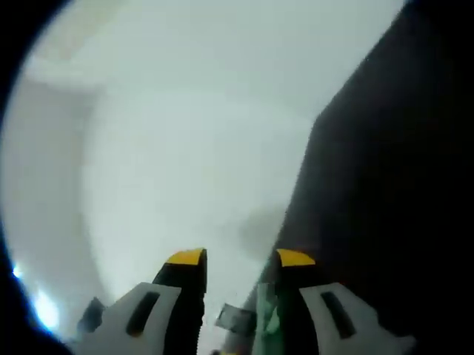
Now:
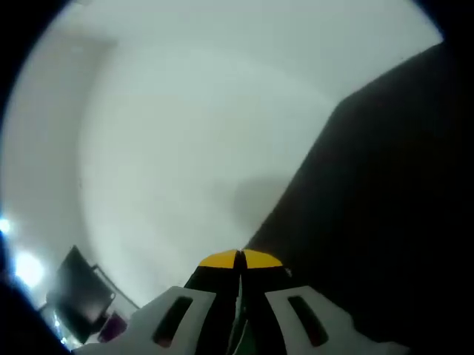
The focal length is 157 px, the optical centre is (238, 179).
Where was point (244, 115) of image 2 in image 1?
[233, 153]
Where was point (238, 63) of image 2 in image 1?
[216, 105]
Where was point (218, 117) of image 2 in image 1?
[210, 160]
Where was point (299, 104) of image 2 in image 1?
[280, 130]
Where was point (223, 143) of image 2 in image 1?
[219, 183]
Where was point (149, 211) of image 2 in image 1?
[165, 257]
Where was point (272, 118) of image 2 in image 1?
[259, 150]
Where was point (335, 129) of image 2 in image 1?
[316, 146]
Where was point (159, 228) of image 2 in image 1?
hidden
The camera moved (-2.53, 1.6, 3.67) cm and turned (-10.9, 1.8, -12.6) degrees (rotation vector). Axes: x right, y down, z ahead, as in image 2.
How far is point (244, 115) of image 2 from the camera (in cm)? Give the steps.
In image 1: (233, 153)
Lens distortion: too large to triangulate
Estimated depth ≈ 51.0 cm
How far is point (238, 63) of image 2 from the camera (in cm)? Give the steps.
In image 1: (216, 105)
Lens distortion: too large to triangulate
Estimated depth ≈ 46.4 cm
